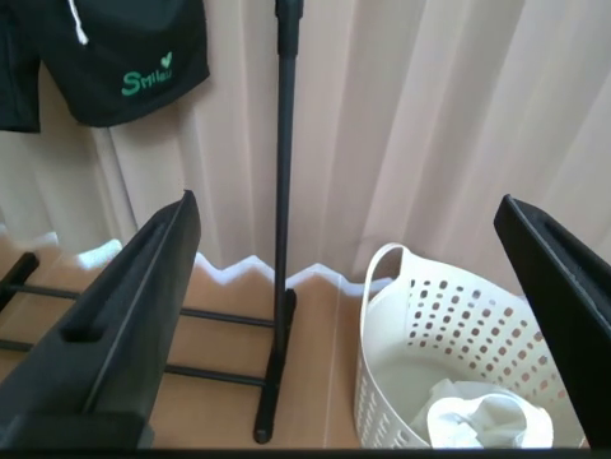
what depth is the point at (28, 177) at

Around 1111mm

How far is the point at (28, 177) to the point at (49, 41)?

Around 716mm

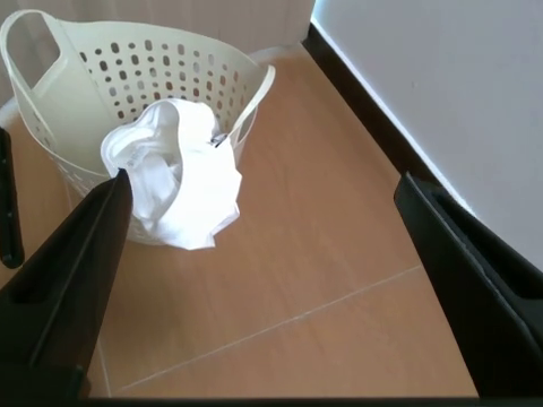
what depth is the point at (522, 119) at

Around 705mm

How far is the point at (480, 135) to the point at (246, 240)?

Around 541mm

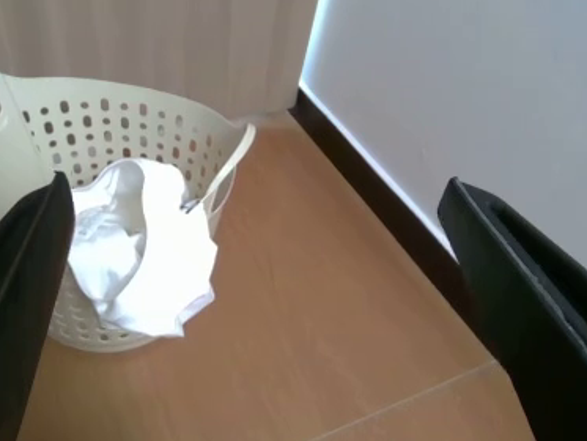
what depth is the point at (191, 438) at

Around 778mm

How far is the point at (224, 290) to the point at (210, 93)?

Around 524mm

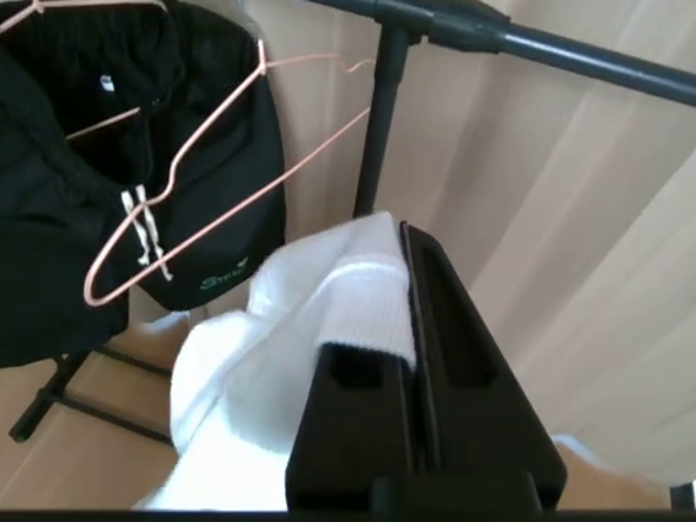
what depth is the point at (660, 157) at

Around 603mm

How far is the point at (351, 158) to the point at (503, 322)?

Around 495mm

